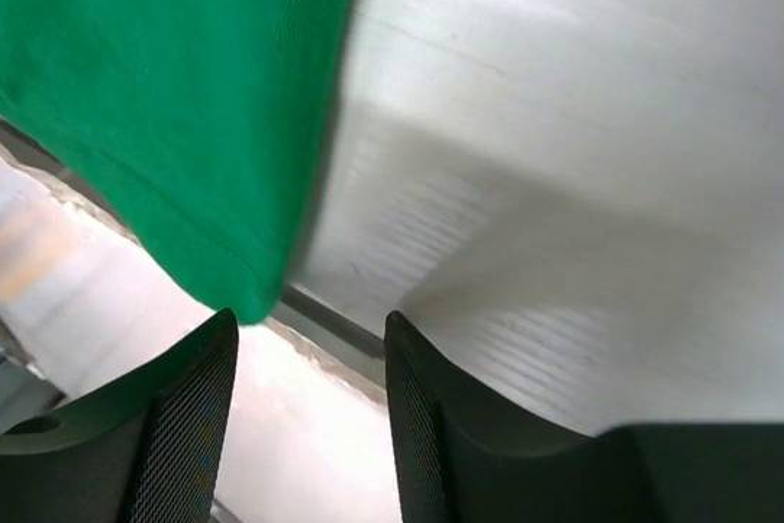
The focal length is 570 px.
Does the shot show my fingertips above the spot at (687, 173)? no
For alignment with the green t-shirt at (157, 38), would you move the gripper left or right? left
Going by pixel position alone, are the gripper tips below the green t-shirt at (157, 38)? yes
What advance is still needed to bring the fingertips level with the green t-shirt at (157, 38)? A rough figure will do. roughly 3cm
